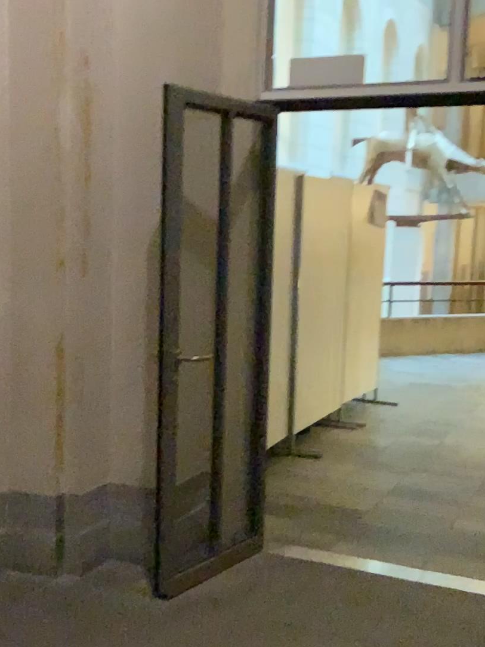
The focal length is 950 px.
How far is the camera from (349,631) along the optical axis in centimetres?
378

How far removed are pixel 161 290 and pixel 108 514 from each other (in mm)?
1065

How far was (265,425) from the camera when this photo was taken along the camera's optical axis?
4.86 metres

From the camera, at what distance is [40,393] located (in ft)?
13.7

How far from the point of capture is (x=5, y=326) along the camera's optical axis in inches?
162

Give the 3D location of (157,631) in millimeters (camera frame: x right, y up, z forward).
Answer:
(-333, -1208, 3691)

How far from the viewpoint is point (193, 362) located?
4577 mm

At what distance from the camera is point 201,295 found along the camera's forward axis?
4.56 metres

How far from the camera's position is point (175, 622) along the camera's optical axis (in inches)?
149

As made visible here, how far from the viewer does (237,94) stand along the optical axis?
14.7ft

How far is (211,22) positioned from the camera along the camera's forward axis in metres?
4.39

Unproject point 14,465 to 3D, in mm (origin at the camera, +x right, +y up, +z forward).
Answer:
(-1017, -633, 4178)

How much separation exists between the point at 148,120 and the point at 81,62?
40 centimetres

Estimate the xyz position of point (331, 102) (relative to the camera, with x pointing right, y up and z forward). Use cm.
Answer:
(41, 101, 446)
